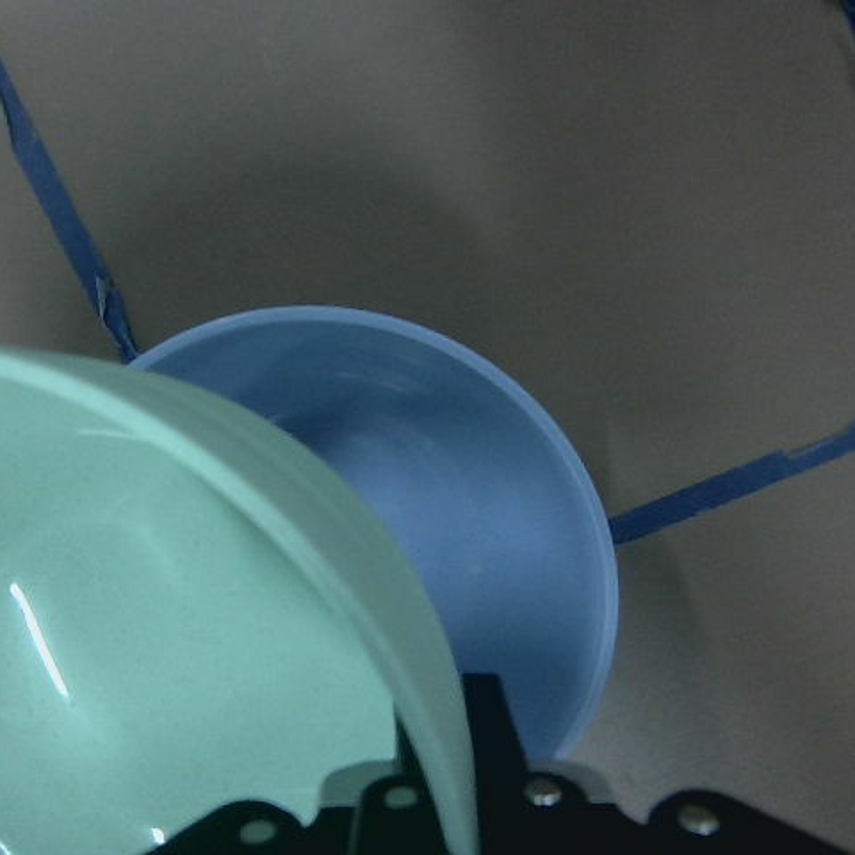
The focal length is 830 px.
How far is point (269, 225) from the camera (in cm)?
25.6
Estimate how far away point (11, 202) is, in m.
0.26
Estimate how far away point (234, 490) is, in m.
0.12
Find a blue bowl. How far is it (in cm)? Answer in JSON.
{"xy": [462, 464], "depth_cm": 24.5}
